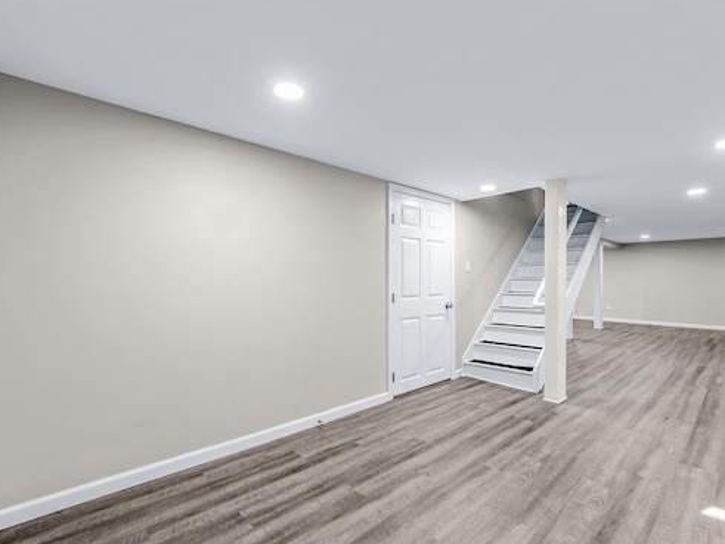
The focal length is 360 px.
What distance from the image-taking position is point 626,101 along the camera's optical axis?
1958 mm

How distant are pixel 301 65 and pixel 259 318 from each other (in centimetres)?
180

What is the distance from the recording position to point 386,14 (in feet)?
4.65

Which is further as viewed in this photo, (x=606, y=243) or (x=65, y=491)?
(x=606, y=243)

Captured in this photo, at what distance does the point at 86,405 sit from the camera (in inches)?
86.1

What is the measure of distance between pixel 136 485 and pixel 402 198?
323 centimetres

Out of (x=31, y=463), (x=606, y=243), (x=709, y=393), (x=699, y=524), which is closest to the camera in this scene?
(x=699, y=524)

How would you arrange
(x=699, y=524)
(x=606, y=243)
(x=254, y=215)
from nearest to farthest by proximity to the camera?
(x=699, y=524), (x=254, y=215), (x=606, y=243)

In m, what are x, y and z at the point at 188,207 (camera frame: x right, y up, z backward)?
(-1.16, 0.43, -2.56)

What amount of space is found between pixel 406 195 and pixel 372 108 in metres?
1.80

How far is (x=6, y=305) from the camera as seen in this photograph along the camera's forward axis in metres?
2.01

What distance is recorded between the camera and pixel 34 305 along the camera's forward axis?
2.07m

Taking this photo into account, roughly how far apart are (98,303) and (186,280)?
0.49 m

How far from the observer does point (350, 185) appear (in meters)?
3.45

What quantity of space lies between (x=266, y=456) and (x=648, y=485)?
2.57m

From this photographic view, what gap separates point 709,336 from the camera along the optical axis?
7281 mm

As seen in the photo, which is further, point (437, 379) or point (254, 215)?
point (437, 379)

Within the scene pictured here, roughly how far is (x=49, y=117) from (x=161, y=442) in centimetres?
202

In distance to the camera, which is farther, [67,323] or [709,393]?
[709,393]

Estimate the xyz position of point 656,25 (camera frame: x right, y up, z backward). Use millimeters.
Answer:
(1187, 985, -1363)

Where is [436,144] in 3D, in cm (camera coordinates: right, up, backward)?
(58, 97, -272)

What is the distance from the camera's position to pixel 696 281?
27.4 ft

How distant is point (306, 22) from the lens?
150 cm
